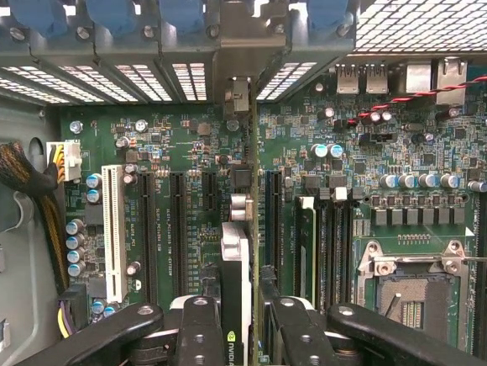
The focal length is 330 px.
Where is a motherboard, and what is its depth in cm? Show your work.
Position in the image: (368, 200)
Endpoints: (65, 188), (478, 219)
Size in pixels = √((478 − 65)² + (219 − 188)²) = 414 px
Physical size ≈ 27.6 cm
Depth = focal length × physical size ÷ size in pixels = 330 × 27.6 ÷ 414 = 22.0 cm
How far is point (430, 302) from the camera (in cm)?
22.2
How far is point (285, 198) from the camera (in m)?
0.217
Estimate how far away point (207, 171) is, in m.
0.215
